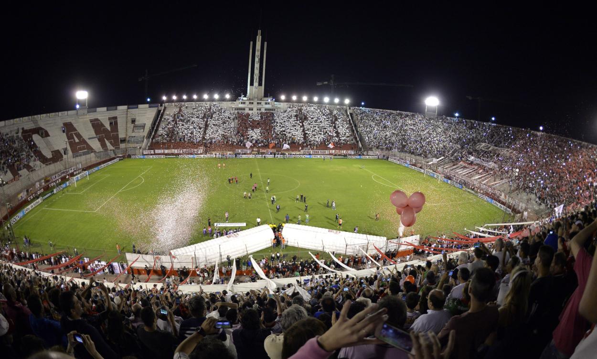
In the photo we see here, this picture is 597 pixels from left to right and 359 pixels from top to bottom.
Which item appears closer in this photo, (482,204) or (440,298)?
(440,298)

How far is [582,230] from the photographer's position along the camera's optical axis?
13.0 feet

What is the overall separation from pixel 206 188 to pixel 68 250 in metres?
17.0

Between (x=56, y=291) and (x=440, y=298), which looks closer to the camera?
(x=440, y=298)

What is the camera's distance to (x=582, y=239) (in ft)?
12.7

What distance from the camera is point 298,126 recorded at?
7406 cm

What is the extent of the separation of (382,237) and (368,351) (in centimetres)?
2335

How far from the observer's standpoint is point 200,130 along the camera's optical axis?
69750mm

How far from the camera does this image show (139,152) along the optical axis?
6088cm

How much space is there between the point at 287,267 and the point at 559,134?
178 feet

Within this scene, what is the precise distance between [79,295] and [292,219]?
24.6 m

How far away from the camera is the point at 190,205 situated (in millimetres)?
35344

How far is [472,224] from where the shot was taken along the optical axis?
31984 mm

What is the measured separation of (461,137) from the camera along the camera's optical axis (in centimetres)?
5819

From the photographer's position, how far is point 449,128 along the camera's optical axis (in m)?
62.4

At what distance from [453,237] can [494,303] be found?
25.8 meters

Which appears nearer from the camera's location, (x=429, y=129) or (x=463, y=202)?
(x=463, y=202)

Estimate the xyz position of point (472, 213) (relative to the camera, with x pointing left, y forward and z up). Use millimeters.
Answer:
(-16775, 34969, -3267)

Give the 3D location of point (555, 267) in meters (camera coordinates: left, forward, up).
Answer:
(-3.48, 4.91, -1.20)

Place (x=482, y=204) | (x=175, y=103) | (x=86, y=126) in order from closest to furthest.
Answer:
(x=482, y=204) < (x=86, y=126) < (x=175, y=103)

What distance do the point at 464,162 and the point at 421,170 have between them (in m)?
5.93

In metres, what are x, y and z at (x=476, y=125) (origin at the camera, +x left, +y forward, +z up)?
(-28.89, 58.78, 8.82)

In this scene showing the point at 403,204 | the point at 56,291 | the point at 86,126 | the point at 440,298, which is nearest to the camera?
the point at 440,298
